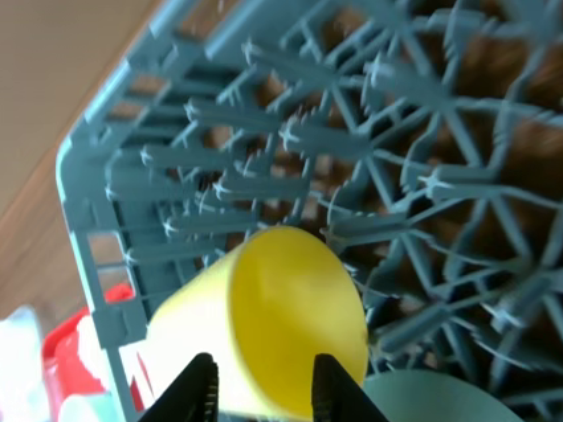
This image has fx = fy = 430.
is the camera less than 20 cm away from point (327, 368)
yes
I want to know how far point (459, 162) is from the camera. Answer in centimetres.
roughly 23.5 cm
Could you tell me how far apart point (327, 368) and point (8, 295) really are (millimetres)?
roughly 791 mm
